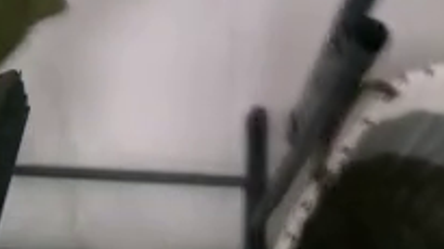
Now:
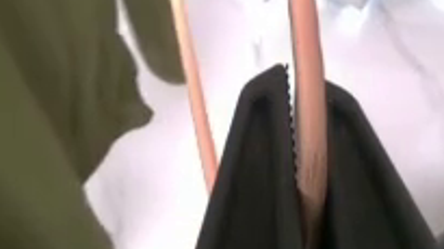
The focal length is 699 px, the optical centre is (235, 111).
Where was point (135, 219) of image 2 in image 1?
[78, 108]
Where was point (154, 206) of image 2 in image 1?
[96, 95]
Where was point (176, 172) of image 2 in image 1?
[115, 62]
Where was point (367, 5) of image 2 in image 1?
out of view
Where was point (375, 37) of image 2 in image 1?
out of view
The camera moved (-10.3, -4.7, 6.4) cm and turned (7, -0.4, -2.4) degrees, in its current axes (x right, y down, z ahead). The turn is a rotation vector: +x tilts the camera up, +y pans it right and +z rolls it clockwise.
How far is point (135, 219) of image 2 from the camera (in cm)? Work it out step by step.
Match in image 1: (78, 108)
Lens distortion: small
Corrected for the turn = (78, 108) rotated by (-7, 0.4, 2.4) degrees = (81, 187)
Shift in x = 81 - 135 = -54 px
Pixels from centre = 81 - 235 = -154 px
Depth = (focal length * move right - pixels from centre * move ahead) / shift = (699 * (-10.3) - (-154) * 6.4) / (-54) = (-7199.7 - (-985.6)) / (-54) = -6214.1 / (-54) = 115.1 cm
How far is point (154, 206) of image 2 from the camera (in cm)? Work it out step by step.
Match in image 1: (96, 95)
Lens distortion: small
Corrected for the turn = (96, 95) rotated by (-7, 0.4, 2.4) degrees = (100, 175)
Shift in x = 100 - 154 = -54 px
Pixels from centre = 100 - 235 = -135 px
Depth = (focal length * move right - pixels from centre * move ahead) / shift = (699 * (-10.3) - (-135) * 6.4) / (-54) = (-7199.7 - (-864)) / (-54) = -6335.7 / (-54) = 117.3 cm
